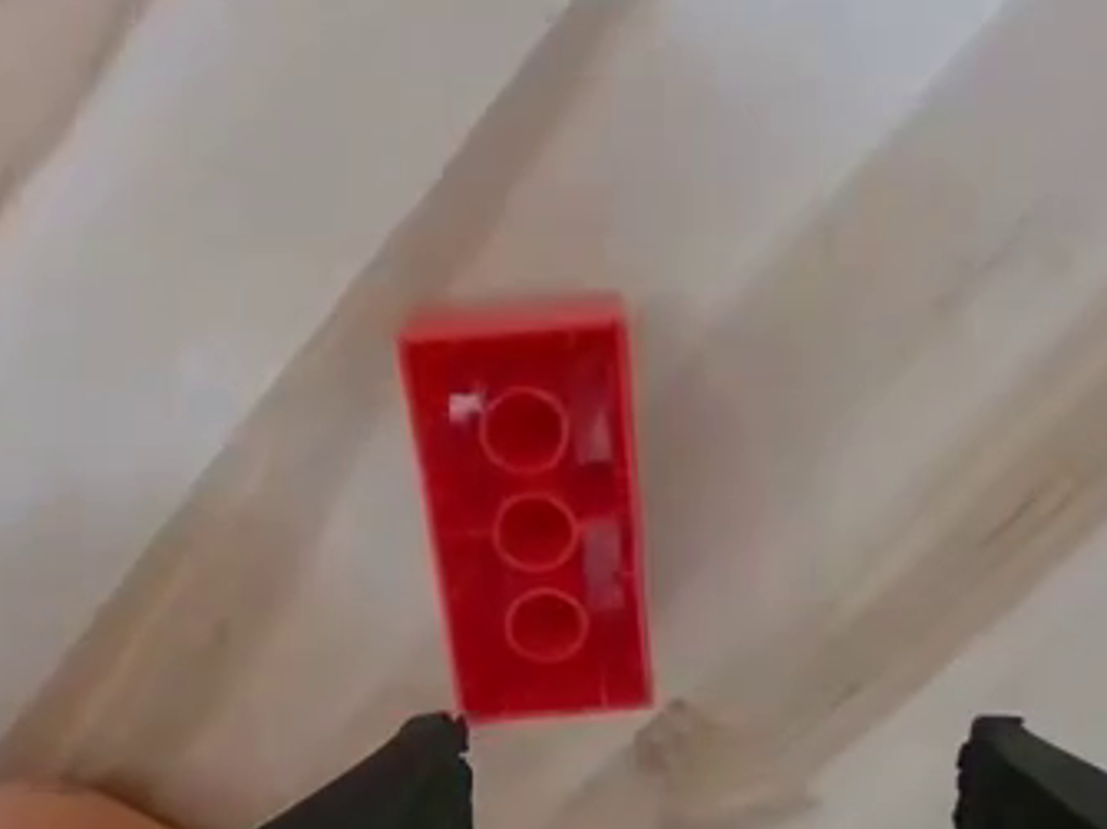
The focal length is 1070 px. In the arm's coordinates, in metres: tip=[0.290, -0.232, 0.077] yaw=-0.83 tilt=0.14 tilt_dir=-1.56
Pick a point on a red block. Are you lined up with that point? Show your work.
Red block: pixel (530, 513)
Spot straight below the gripper: (649, 538)
Error right in the image: about -0.018 m
Error up in the image: about 0.004 m
Image right, in the arm's axes = (cos(yaw), sin(yaw)) = (cos(-0.83), sin(-0.83)) = (0.675, -0.738)
Image up, in the arm's axes = (-sin(yaw), cos(yaw)) = (0.738, 0.675)
Move = error right * image right + error up * image up = -0.018 * (0.675, -0.738) + 0.004 * (0.738, 0.675) = (-0.009, 0.016) m
Goal = tip + move = (0.290, -0.232) + (-0.009, 0.016) = (0.281, -0.216) m
Length of the move = sqrt((-0.009)^2 + 0.016^2) = 0.018 m
Lined up (within 0.02 m)? 0.018 < 0.02, so yes
